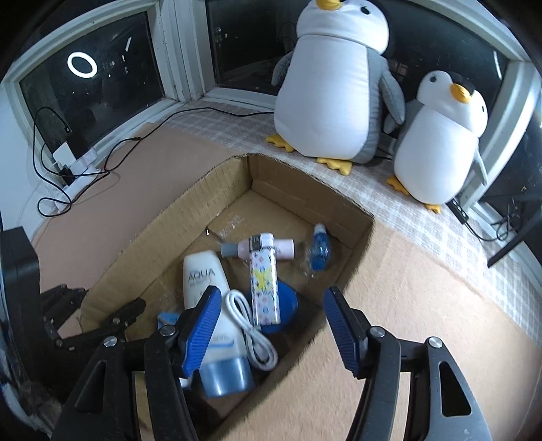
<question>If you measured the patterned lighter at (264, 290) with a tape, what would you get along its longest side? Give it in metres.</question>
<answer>about 0.081m</answer>
